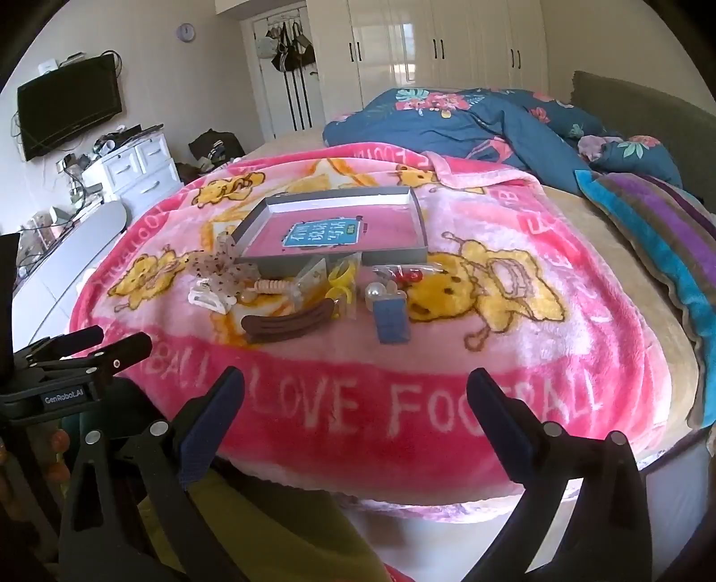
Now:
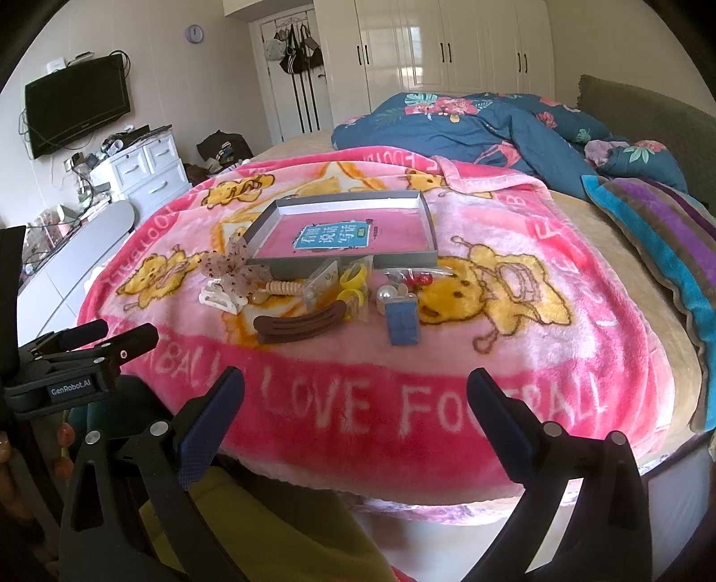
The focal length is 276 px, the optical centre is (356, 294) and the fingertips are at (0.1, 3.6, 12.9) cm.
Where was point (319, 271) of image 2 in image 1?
[307, 269]
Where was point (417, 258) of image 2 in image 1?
[407, 254]
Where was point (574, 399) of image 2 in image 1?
[569, 396]
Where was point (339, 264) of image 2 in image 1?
[328, 262]
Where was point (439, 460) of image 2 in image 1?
[429, 459]
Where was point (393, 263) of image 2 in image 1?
[382, 260]
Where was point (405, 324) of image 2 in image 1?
[393, 321]
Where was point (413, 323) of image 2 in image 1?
[402, 320]
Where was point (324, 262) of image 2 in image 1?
[311, 260]
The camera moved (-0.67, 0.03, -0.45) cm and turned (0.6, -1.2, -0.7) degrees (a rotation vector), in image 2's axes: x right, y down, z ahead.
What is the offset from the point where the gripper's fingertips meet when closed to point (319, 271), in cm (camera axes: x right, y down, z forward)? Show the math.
Same point in image 1: (307, 269)
Lens distortion: small
Corrected for the turn = (307, 269) rotated by (-0.6, 1.2, 0.7) degrees = (313, 271)
Parallax in x = 313 - 319 = -6 px, too small to triangulate
Estimated depth ~ 32.1 cm
Right of the camera = (x - centre x) * depth / focal length = (319 - 356) * 32.1 / 276 = -4.3 cm
Down from the camera = (y - centre y) * depth / focal length = (271 - 294) * 32.1 / 276 = -2.7 cm
Offset = (right, down, depth) - fingertips = (-4.3, -2.7, 32.1) - (0.1, 3.6, 12.9) = (-4.4, -6.3, 19.2) cm
Between the fingers? no
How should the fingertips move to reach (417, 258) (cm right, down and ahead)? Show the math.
Same point in image 1: (407, 254)
Lens distortion: small
Corrected for the turn = (407, 254) rotated by (-0.6, 1.2, 0.7) degrees = (413, 257)
Parallax in x = 413 - 417 = -4 px, too small to triangulate
Estimated depth ~ 34.4 cm
Right of the camera ~ 7.9 cm
Down from the camera ~ -4.5 cm
Offset = (right, down, depth) - fingertips = (7.9, -4.5, 34.4) - (0.1, 3.6, 12.9) = (7.8, -8.1, 21.5) cm
Between the fingers? no
